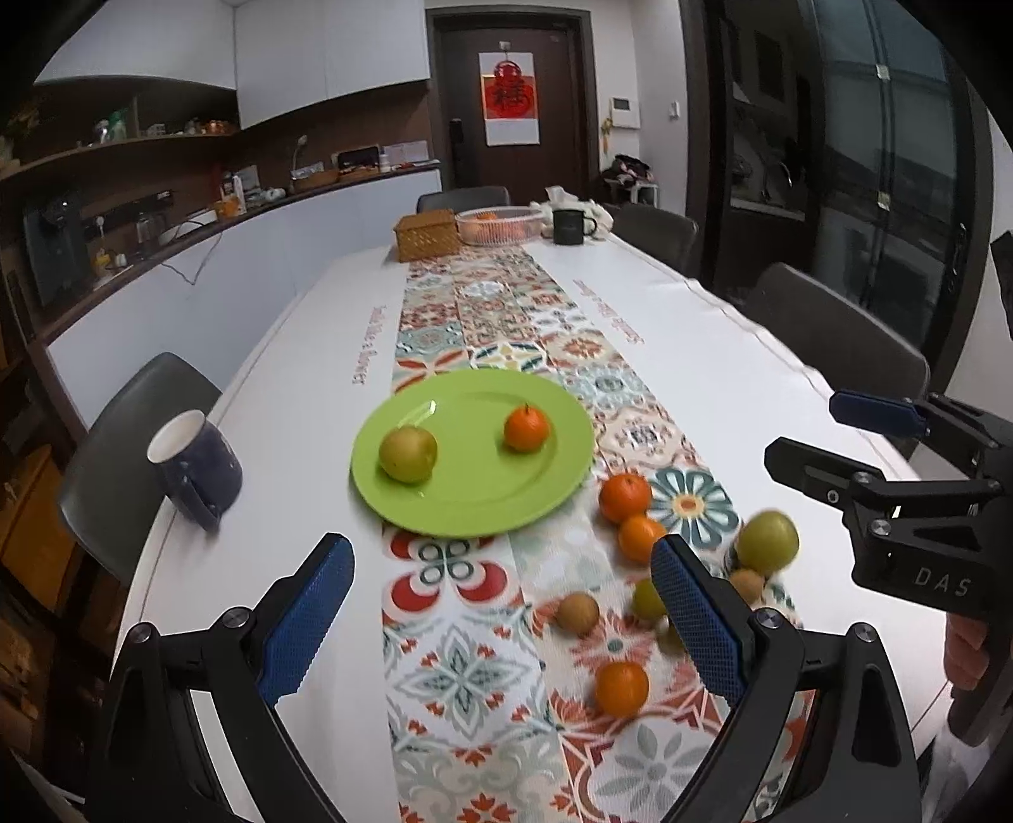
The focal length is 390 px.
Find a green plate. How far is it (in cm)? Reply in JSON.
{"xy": [558, 468], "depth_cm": 31.8}
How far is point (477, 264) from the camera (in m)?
0.831
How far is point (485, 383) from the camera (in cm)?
41.9
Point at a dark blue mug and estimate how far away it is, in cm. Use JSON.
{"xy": [192, 465], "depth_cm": 27.3}
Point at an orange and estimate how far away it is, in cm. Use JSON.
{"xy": [527, 429], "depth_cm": 33.1}
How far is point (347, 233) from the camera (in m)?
1.754
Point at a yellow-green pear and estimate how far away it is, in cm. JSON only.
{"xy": [408, 453], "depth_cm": 30.3}
